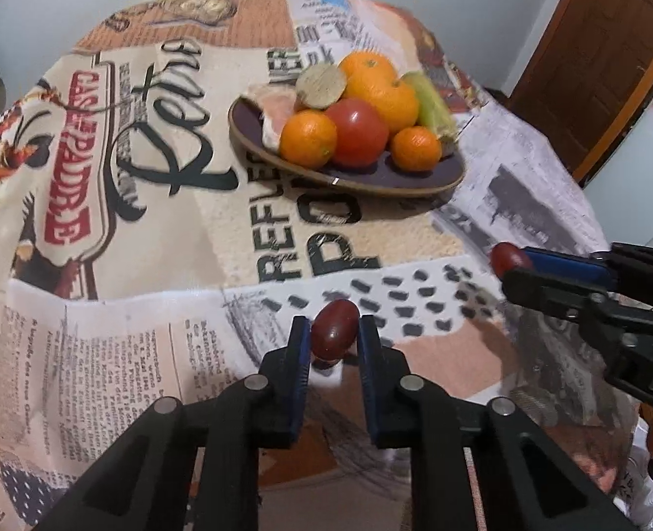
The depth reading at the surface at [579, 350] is one hundred sixty-four millimetres.
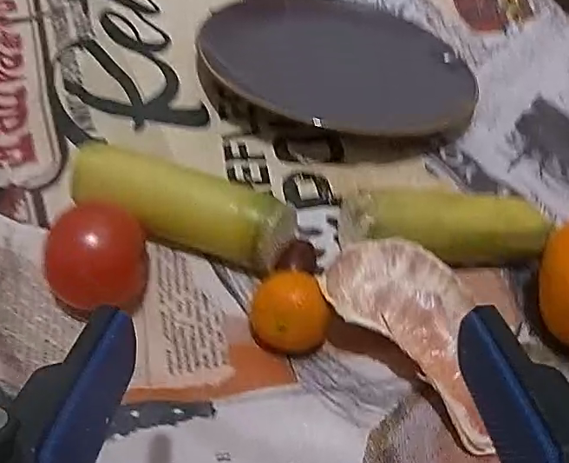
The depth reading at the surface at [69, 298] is two hundred twelve millimetres.
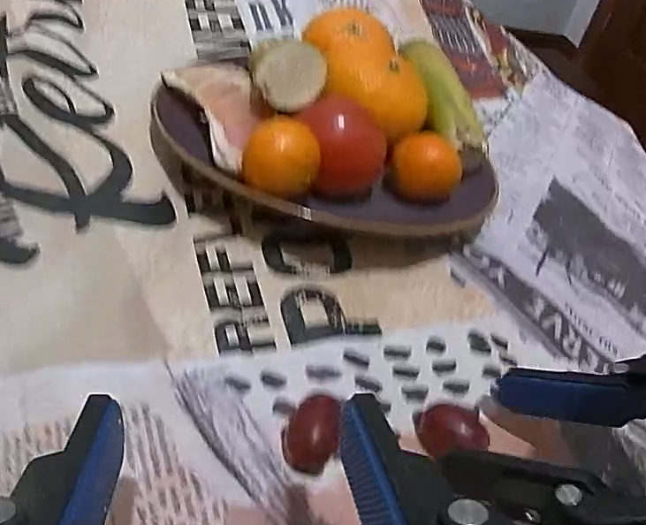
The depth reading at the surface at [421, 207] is two hundred seventy-three millimetres.
